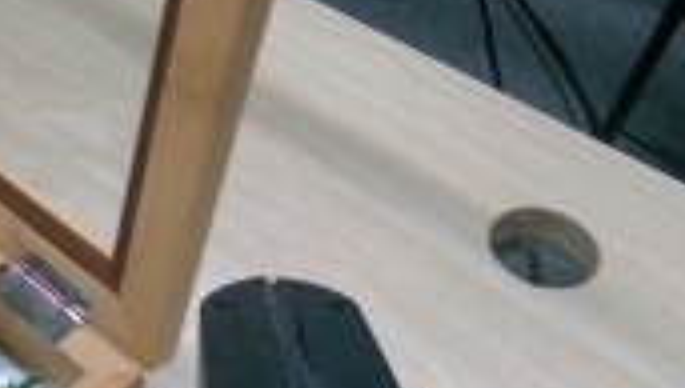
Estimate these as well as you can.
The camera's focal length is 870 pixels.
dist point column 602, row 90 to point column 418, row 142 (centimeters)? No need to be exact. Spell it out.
one hundred nineteen centimetres
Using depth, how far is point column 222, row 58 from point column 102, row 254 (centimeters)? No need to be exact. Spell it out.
nine centimetres
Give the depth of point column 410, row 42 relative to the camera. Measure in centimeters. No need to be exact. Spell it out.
one hundred sixty-two centimetres
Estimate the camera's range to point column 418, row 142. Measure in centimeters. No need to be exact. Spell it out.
forty-six centimetres
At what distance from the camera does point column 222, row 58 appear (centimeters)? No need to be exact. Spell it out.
twenty-one centimetres
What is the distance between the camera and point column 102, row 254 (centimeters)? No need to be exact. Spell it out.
twenty-seven centimetres
